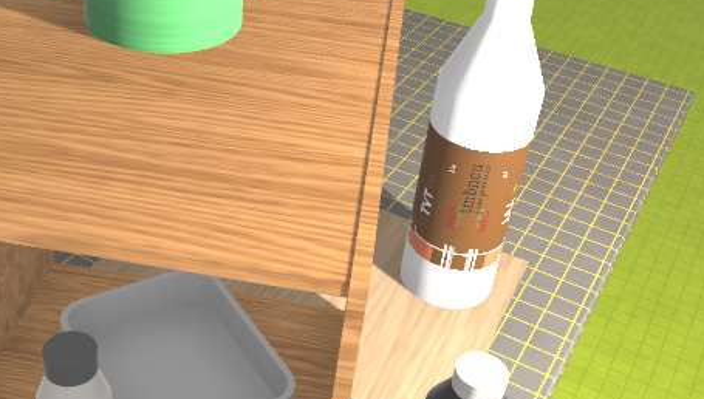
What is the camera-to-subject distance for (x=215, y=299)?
68.9cm

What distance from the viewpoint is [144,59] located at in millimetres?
454

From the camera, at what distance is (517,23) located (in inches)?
25.12

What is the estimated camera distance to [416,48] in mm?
1149

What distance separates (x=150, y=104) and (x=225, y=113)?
0.114 feet

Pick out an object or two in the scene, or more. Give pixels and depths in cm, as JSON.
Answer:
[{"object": "tray", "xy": [183, 375], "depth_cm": 64.4}]

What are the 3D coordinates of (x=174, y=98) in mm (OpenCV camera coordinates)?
(-83, -48, 425)

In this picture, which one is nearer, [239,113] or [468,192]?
[239,113]

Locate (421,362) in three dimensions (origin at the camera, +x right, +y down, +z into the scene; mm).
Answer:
(52, 123, 701)

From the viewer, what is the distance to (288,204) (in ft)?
1.203

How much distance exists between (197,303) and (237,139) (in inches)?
13.00

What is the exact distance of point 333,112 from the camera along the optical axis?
1.415ft

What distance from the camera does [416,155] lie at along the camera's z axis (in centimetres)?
94.5

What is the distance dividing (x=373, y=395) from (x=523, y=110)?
0.228 m

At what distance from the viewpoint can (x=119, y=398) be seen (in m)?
0.619

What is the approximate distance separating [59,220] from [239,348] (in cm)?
34.9
